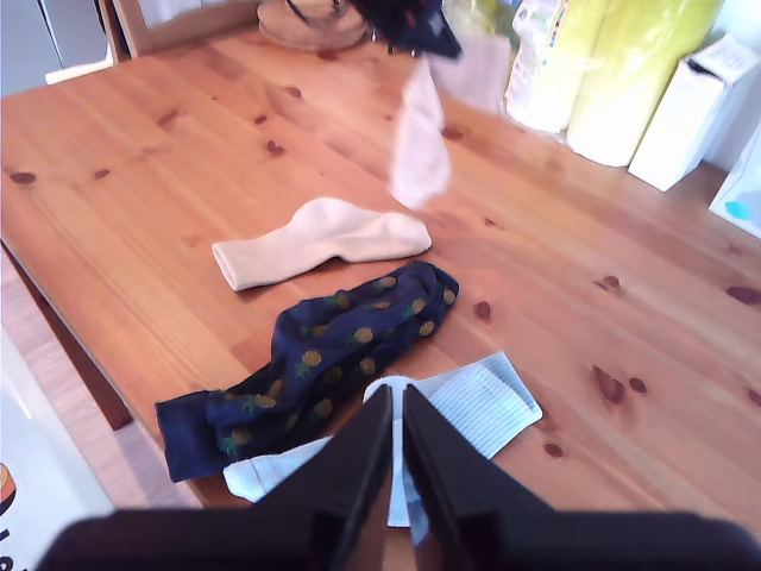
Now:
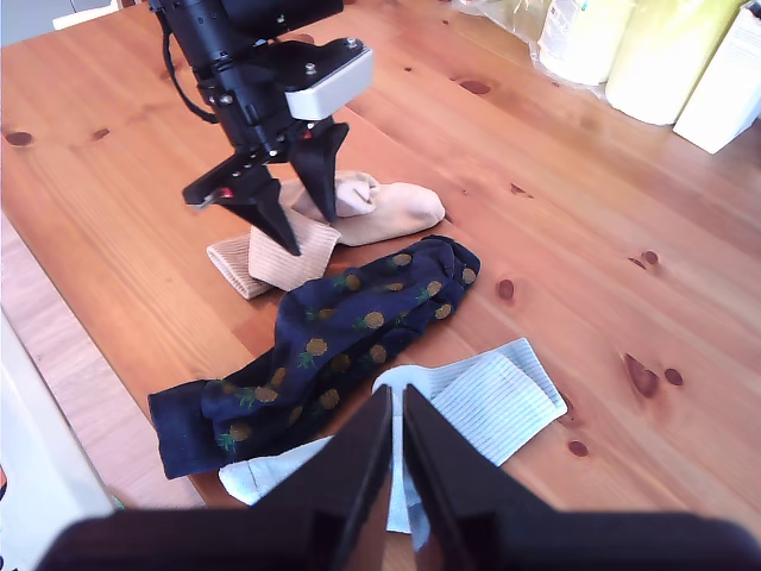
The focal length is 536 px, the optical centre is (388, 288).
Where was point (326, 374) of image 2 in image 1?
[320, 385]
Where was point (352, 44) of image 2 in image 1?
moved
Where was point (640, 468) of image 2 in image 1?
[610, 466]
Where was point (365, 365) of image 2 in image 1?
[356, 377]
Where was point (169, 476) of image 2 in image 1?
[173, 479]
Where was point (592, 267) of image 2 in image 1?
[561, 289]
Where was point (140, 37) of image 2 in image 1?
[138, 88]
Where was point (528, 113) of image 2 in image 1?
[498, 156]
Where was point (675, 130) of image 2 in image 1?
[630, 171]
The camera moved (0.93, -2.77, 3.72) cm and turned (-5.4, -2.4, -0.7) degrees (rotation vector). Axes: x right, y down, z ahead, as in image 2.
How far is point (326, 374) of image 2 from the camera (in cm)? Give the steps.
Same point in image 1: (320, 385)
Lens distortion: small
With the camera's turn undone = (320, 385) rotated by (5.4, 2.4, 0.7) degrees = (343, 333)
Shift in y = 333 − 374 = -41 px
Pixels from centre = 333 − 288 = 45 px
Depth = (focal length × move down − pixels from centre × move ahead) / shift = (536 × (-2.77) − 45 × 3.72) / (-41) = (-1484.72 − 167.4) / (-41) = -1652.12 / (-41) = 40.3 cm
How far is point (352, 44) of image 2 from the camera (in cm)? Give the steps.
Same point in image 1: it moved, so can't triangulate
Estimated depth ≈ 34.7 cm
